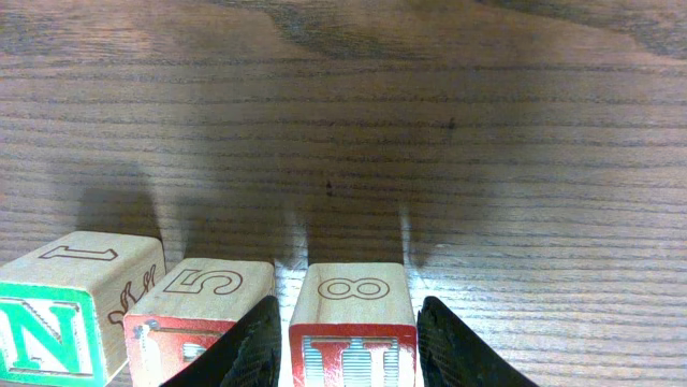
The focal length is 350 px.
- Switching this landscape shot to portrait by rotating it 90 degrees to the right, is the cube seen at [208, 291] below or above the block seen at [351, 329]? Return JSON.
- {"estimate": "above"}
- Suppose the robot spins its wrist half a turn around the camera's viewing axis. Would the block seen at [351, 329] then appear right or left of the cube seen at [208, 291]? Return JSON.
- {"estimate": "left"}
